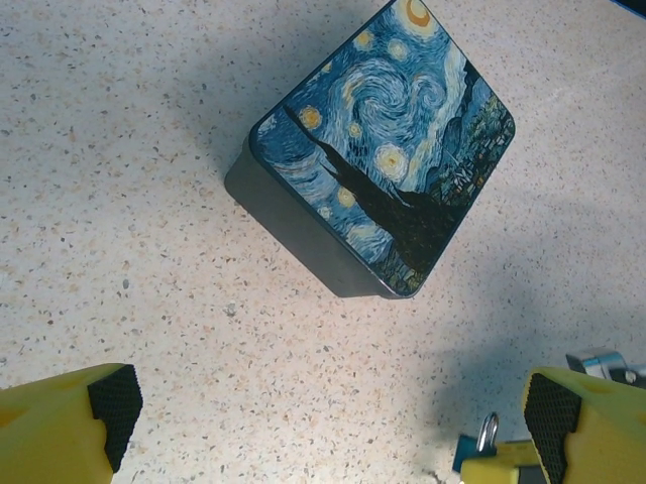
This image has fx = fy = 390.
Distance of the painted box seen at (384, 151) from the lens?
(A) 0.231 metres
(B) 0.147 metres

(A) 0.231 metres

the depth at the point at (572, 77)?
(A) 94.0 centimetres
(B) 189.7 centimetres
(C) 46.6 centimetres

(C) 46.6 centimetres

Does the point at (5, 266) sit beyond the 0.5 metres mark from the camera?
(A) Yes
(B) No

(B) No

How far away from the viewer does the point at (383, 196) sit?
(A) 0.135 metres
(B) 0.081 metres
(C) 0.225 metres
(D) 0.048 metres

(C) 0.225 metres

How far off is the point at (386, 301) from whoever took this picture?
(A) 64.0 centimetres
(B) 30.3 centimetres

(B) 30.3 centimetres

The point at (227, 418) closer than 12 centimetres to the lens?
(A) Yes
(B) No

(B) No

